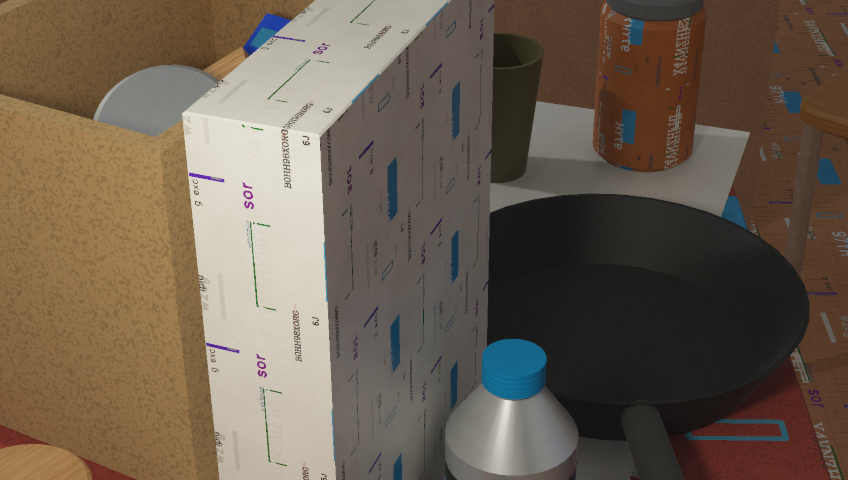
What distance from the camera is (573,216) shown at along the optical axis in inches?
39.24

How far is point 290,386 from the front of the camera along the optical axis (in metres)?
0.56

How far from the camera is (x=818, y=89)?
2.01 meters

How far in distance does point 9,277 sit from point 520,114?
0.43 metres

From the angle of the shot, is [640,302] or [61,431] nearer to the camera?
[61,431]

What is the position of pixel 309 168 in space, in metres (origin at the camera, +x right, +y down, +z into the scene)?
(-0.041, -0.025, 0.508)

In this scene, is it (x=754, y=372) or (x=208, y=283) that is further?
(x=754, y=372)

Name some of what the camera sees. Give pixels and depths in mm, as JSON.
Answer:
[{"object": "bottle", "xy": [511, 422], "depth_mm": 662}]

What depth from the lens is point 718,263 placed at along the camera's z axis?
966 millimetres

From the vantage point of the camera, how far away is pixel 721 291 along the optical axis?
3.151ft

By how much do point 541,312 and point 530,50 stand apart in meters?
0.24

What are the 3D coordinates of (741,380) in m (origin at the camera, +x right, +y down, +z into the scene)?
(0.196, 0.087, 0.882)

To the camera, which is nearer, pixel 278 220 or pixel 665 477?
pixel 278 220

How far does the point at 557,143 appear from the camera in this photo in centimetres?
116.3

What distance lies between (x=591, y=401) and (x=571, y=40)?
1653mm

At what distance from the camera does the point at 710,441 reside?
2.754 feet

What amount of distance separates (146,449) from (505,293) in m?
0.28

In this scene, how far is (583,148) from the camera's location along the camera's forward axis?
1.16 meters
